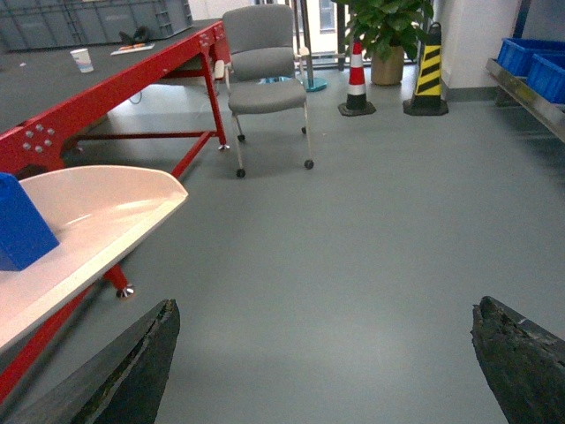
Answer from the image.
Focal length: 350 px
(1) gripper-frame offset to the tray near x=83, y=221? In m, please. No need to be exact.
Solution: left 0.23 m, down 0.12 m, forward 0.24 m
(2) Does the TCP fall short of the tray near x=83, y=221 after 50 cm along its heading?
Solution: no
